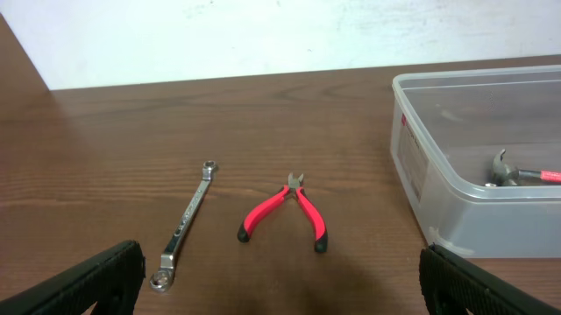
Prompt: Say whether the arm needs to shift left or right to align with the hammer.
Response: Right.

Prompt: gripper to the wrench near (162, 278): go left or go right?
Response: Left.

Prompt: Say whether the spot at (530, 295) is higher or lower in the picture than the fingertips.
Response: Lower.

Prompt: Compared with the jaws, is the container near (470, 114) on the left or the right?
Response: Right.

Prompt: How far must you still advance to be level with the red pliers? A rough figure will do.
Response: 8 in.

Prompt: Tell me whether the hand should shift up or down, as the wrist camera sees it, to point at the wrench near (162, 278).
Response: Down.

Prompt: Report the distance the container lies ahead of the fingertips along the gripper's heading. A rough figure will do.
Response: 10 in.

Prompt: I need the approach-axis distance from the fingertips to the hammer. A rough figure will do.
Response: 8 in.

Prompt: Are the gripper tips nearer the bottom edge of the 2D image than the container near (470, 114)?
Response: Yes.

